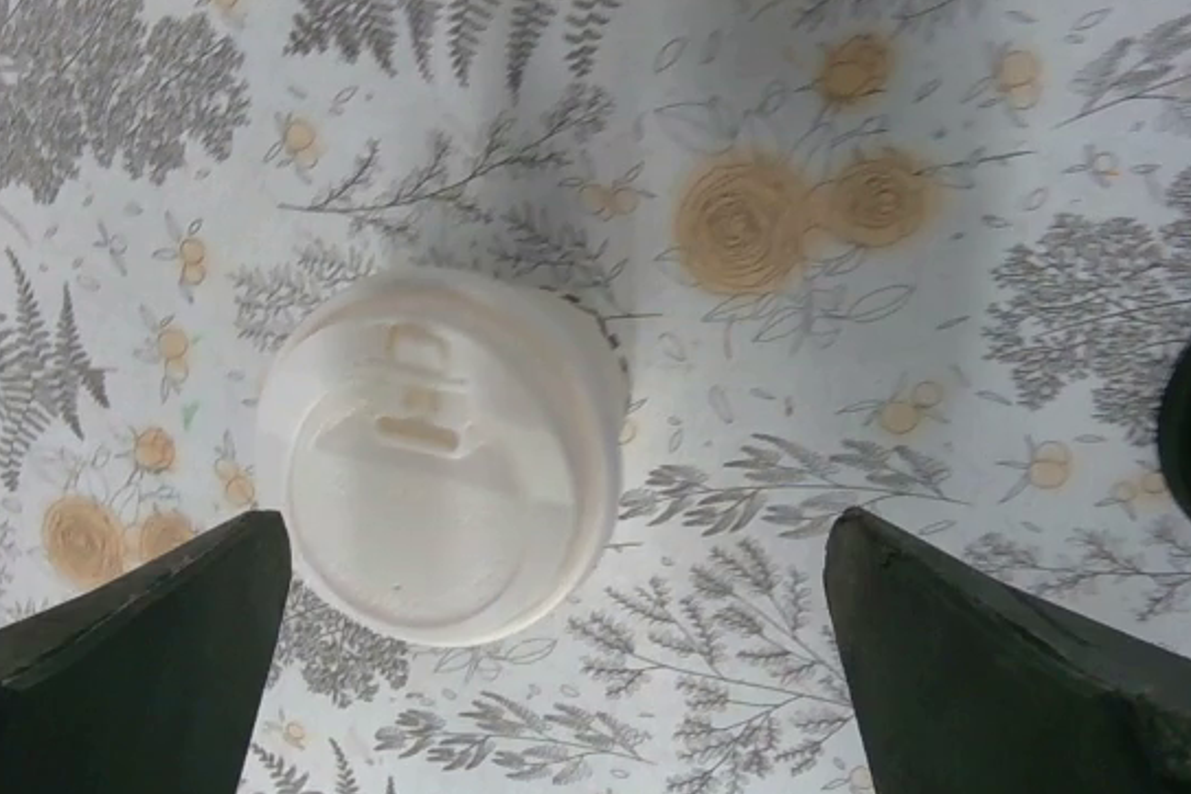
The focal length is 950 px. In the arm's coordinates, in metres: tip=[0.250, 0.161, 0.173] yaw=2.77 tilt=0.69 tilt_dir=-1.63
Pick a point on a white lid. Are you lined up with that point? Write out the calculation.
White lid: pixel (428, 448)
Where the gripper would land, going straight down: (687, 352)
Gap right in the image ≈ -0.043 m
Gap up in the image ≈ -0.005 m
Image right, in the arm's axes = (cos(yaw), sin(yaw)) = (cos(2.77), sin(2.77)) = (-0.932, 0.363)
Image up, in the arm's axes = (-sin(yaw), cos(yaw)) = (-0.363, -0.932)
Move = gap right × image right + gap up × image up = -0.043 × (-0.932, 0.363) + (-0.005) × (-0.363, -0.932) = (0.042, -0.011) m
New position = tip + move = (0.250, 0.161) + (0.042, -0.011) = (0.292, 0.150) m
Length of the move = √(0.042² + (-0.011)²) = 0.043 m
Lined up (within 0.02 m)? 0.043 ≥ 0.02, so no
